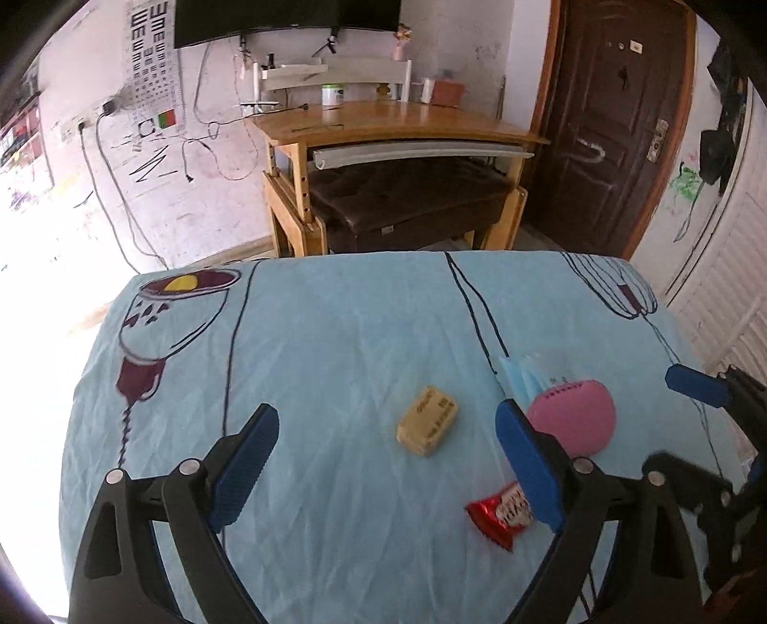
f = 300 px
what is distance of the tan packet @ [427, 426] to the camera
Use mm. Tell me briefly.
The tan packet @ [427, 426] sits 132 millimeters from the camera.
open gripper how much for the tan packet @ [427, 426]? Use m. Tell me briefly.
Measured across, the tan packet @ [427, 426] comes to 0.022 meters.
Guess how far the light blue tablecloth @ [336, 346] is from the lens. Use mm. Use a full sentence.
The light blue tablecloth @ [336, 346] appears at a camera distance of 170 millimeters.
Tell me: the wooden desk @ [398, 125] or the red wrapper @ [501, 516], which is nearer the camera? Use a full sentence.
Weighing the wooden desk @ [398, 125] against the red wrapper @ [501, 516] for camera distance, the nearer is the red wrapper.
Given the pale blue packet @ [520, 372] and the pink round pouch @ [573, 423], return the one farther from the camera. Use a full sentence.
Of the pale blue packet @ [520, 372] and the pink round pouch @ [573, 423], the one with the larger depth is the pale blue packet.
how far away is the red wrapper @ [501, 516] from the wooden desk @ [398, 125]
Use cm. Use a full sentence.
As the crow flies, the wooden desk @ [398, 125] to the red wrapper @ [501, 516] is 89.9 centimeters.
